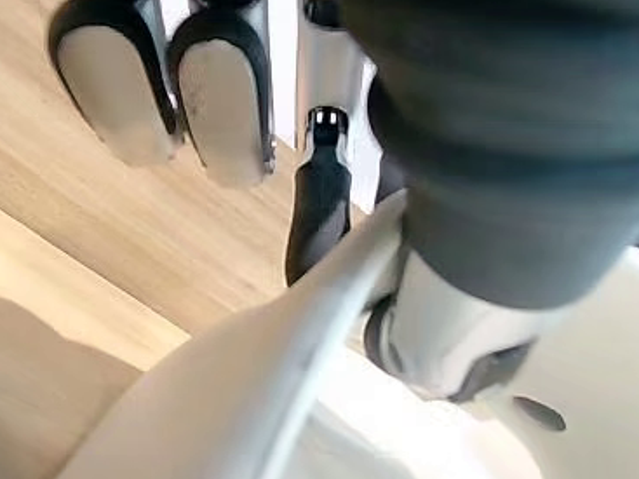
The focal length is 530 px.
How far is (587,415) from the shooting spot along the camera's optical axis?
0.492 ft

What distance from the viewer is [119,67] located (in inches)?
3.27

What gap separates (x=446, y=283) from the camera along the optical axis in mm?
74

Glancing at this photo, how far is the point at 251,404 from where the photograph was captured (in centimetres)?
6.6

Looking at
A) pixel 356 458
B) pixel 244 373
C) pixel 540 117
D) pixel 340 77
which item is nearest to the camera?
pixel 540 117

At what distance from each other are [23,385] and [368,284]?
0.215 ft

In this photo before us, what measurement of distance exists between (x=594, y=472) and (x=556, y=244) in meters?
0.124

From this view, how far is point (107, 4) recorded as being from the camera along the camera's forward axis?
0.076m

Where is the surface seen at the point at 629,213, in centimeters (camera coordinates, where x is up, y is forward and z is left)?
(0.3, 5.9, -3.3)

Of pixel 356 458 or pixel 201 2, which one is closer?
pixel 201 2

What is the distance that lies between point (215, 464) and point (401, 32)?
0.174 feet

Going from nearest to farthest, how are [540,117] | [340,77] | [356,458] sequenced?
[540,117]
[340,77]
[356,458]

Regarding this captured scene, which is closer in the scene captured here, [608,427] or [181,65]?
[181,65]

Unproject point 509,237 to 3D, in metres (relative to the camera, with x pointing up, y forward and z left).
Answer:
(0.000, 0.064, -0.022)

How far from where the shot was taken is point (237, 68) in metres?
0.086

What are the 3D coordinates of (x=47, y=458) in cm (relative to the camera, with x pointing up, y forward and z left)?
(-3.7, 8.6, 4.6)

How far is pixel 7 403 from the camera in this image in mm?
87

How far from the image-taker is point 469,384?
91mm

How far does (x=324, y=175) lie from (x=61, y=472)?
7.7 centimetres

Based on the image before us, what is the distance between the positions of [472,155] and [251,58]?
4.3 centimetres

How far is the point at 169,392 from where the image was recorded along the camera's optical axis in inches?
3.63

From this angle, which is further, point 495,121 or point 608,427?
point 608,427

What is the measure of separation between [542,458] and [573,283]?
0.391 feet
